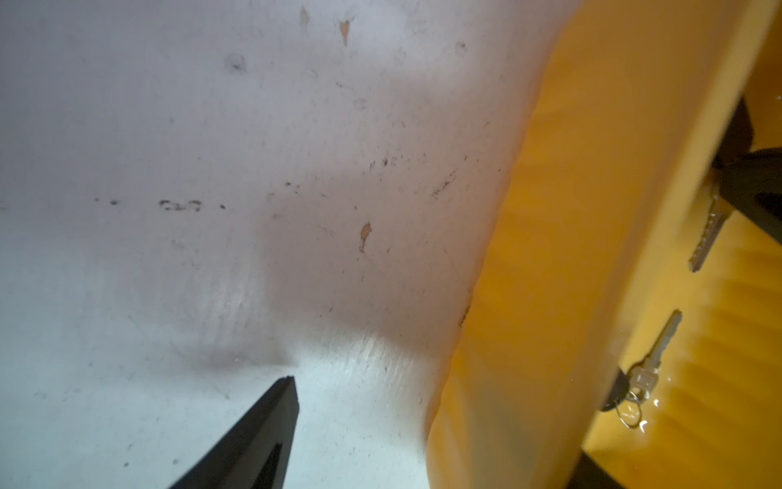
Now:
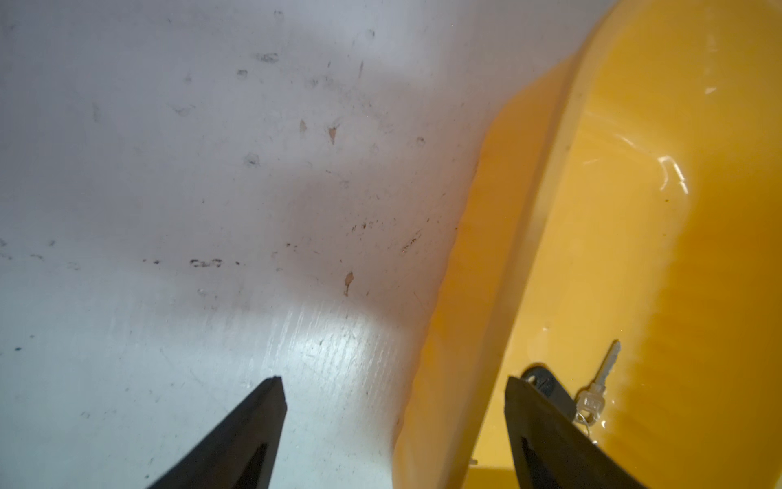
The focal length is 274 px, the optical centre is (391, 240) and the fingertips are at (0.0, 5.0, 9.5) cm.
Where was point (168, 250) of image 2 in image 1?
[129, 189]
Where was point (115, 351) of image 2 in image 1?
[69, 317]
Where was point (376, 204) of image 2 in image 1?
[401, 133]
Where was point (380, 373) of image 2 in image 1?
[401, 346]
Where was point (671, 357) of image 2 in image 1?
[747, 331]
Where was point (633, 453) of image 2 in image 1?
[692, 436]
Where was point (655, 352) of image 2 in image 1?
[724, 325]
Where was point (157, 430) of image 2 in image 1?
[133, 412]
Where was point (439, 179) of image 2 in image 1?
[482, 102]
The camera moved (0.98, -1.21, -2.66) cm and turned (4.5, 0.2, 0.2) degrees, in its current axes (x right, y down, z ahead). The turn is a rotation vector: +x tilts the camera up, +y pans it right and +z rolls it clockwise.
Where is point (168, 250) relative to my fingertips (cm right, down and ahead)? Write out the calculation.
In image 1: (129, 189)
Lens distortion: small
With the camera's turn undone = (129, 189) rotated by (-4.5, -0.2, -0.2) degrees = (130, 212)
Parallax in x = 130 - 168 = -38 px
Pixels from centre = 130 - 391 = -261 px
Depth = (focal length * move right - pixels from centre * move ahead) / parallax = (274 * 0.98 - (-261) * (-2.66)) / (-38) = (268.52 - 694.26) / (-38) = -425.74 / (-38) = 11.2 cm
Right of the camera = (x - centre x) * depth / focal length = (168 - 391) * 11.2 / 274 = -9.1 cm
Down from the camera = (y - centre y) * depth / focal length = (250 - 240) * 11.2 / 274 = 0.4 cm
From the fingertips = (right, down, depth) - fingertips = (-9.1, 0.4, 11.2) - (0.0, 5.0, 9.5) = (-9.1, -4.6, 1.7) cm
Between the fingers? no
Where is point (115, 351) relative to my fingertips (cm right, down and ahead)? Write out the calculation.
In image 1: (69, 317)
Lens distortion: small
With the camera's turn undone = (69, 317) rotated by (-4.5, -0.2, -0.2) degrees = (59, 342)
Parallax in x = 59 - 115 = -56 px
Pixels from centre = 59 - 391 = -332 px
Depth = (focal length * move right - pixels from centre * move ahead) / parallax = (274 * 0.98 - (-332) * (-2.66)) / (-56) = (268.52 - 883.12) / (-56) = -614.6 / (-56) = 11.0 cm
Right of the camera ~ -11.2 cm
Down from the camera ~ 4.2 cm
From the fingertips = (right, down, depth) - fingertips = (-11.2, 4.2, 11.0) - (0.0, 5.0, 9.5) = (-11.2, -0.8, 1.5) cm
Between the fingers? no
